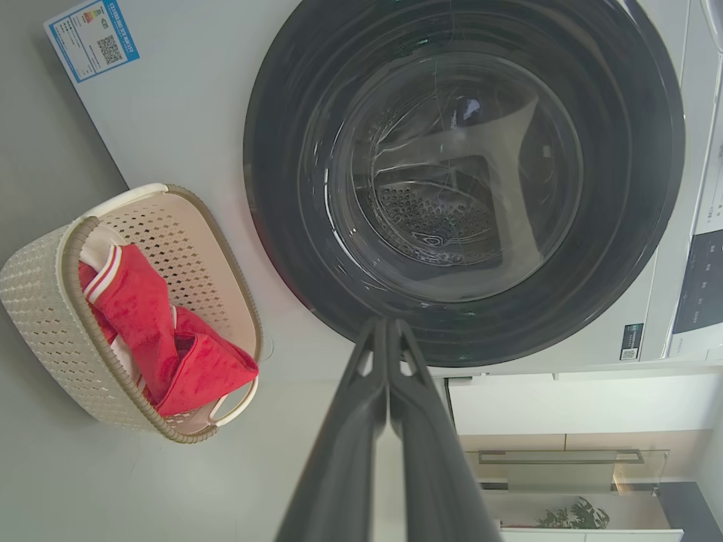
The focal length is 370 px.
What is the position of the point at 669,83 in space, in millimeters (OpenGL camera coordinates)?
(268, 163, -298)

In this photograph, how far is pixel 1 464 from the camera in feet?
1.11

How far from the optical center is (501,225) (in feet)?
1.45

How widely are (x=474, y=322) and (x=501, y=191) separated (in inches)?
6.31

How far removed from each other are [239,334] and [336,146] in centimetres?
29.3

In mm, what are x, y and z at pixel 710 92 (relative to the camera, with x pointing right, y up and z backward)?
(316, 162, -305)

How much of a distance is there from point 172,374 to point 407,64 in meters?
0.40

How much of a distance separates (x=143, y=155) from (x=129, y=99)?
0.207ft

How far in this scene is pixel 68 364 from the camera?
32.5 centimetres

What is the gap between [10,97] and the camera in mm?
382

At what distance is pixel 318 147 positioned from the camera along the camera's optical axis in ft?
1.31

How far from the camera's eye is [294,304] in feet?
1.72

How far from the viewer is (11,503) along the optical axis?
340mm

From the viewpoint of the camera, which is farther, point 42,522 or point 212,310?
point 212,310

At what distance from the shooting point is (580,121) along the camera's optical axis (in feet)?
1.17

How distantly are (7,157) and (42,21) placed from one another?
0.583 ft

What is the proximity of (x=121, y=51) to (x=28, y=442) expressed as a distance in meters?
0.41

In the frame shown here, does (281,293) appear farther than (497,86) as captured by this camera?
Yes

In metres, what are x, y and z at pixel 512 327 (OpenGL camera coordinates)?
(0.180, -0.069, -0.436)

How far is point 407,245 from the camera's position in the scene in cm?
48.0
